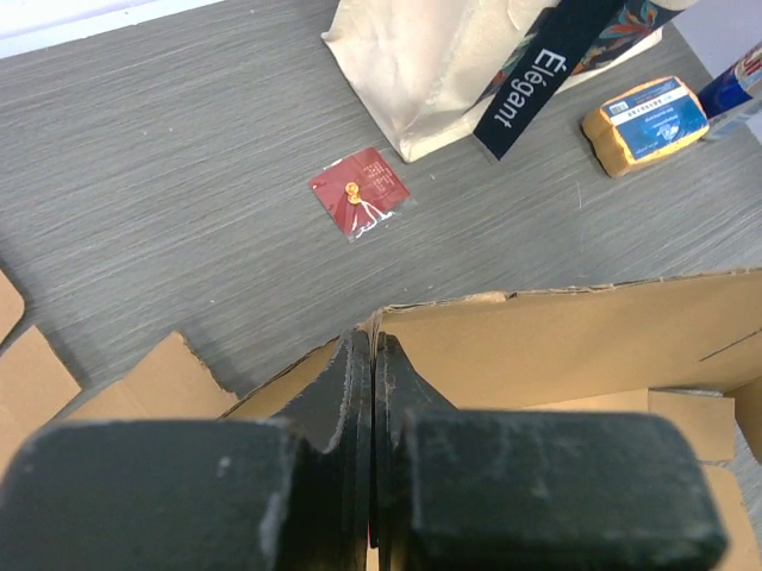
To move the view from the red packet at (360,194) over to the yellow sponge, should the camera pan left or right?
right
Would cropping away the right half of the photo leave the yellow sponge in it?
no
